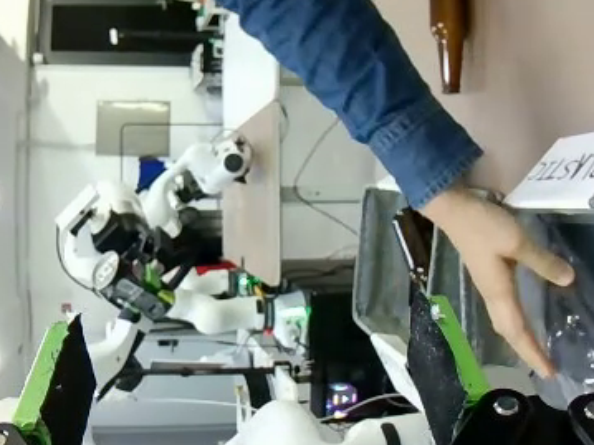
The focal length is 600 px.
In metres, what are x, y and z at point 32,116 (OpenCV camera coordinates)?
(-2.503, -0.994, 5.294)

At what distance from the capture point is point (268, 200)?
6.516 feet

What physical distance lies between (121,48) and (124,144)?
93.3cm

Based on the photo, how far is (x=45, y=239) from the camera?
17.655ft

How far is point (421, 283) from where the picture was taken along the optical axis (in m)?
0.83

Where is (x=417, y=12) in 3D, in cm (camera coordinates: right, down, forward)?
(19.8, -32.9, 91.0)

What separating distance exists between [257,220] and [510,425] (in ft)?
6.66

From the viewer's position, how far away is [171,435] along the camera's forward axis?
14.603 feet

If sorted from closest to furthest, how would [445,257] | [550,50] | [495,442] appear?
[495,442] < [550,50] < [445,257]

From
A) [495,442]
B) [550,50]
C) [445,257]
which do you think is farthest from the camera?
[445,257]

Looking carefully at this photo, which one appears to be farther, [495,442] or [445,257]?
[445,257]

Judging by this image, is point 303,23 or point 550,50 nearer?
point 303,23

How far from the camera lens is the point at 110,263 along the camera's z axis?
0.86 metres

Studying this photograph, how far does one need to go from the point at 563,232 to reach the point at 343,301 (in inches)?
55.60

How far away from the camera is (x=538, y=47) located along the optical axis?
0.63 meters

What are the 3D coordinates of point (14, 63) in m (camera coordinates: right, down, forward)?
(-2.541, -1.427, 4.910)

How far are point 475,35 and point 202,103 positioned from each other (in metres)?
5.02

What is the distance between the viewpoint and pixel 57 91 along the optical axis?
533.3 cm

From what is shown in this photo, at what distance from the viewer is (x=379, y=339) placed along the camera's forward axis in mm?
833

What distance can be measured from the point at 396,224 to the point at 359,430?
13.08 inches

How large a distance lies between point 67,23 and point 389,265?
531.6cm

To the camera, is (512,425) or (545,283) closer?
(512,425)

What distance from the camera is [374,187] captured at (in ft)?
3.09
